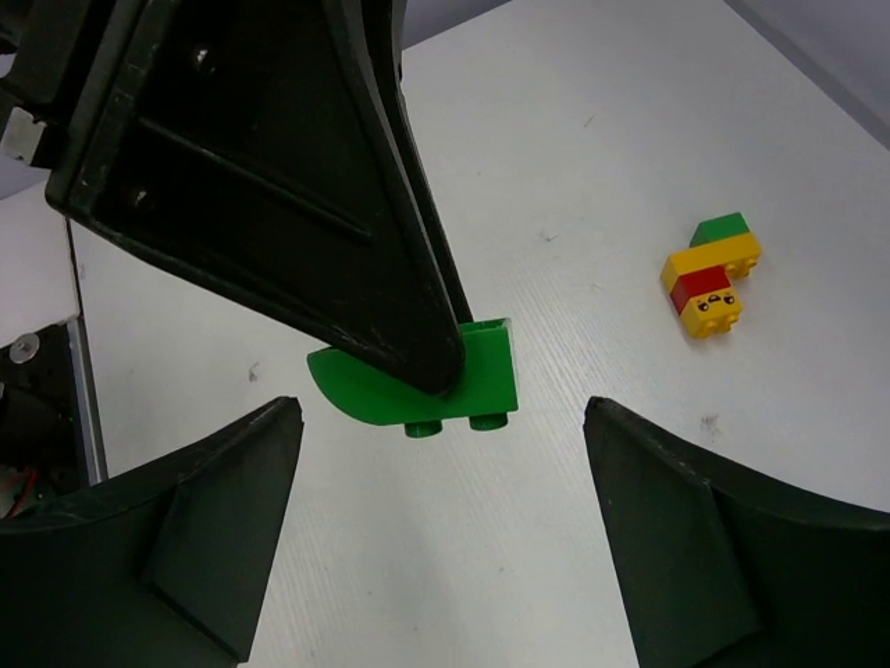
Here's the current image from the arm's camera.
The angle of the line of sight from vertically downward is 25 degrees.
